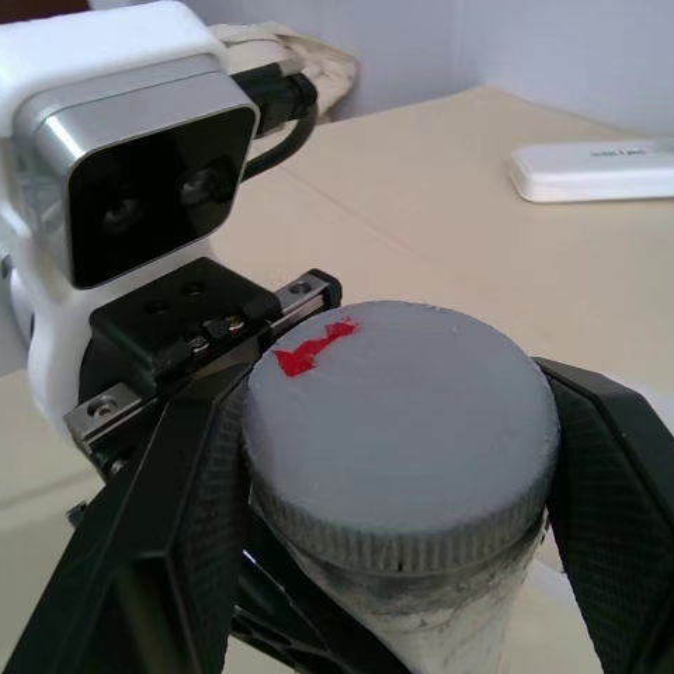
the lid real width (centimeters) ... 4.6
